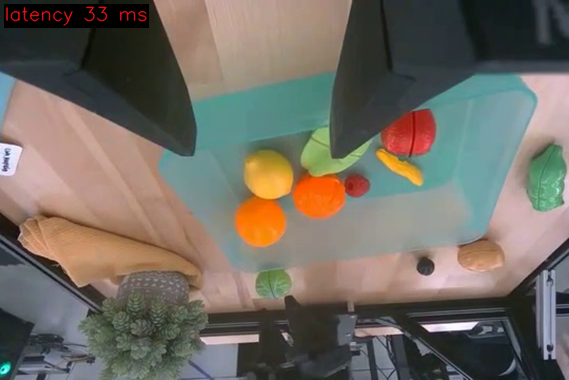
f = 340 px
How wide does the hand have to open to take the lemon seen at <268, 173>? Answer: 4.4 centimeters
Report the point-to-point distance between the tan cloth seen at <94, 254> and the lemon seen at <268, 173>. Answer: 26.8 centimeters
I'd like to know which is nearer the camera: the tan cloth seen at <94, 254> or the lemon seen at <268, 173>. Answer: The lemon
